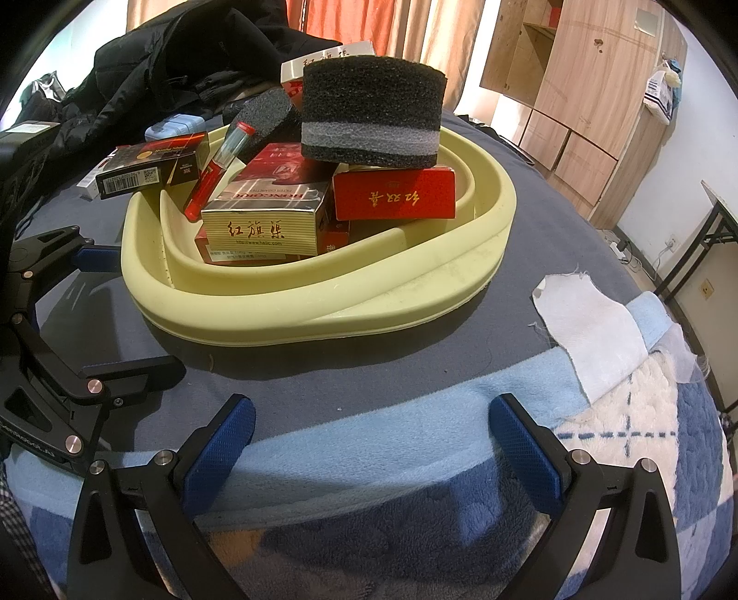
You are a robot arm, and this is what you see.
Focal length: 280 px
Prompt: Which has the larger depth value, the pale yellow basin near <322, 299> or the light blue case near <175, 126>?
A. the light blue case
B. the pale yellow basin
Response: A

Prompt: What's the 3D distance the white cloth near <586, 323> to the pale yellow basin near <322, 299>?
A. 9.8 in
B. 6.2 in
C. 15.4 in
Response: B

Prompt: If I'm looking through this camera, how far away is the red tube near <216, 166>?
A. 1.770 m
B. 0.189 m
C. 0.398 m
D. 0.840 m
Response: B

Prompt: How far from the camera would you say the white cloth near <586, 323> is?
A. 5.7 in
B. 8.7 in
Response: A

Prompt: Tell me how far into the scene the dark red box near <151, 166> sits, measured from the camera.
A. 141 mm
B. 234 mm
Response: A

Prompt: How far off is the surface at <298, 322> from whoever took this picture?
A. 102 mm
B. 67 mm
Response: A

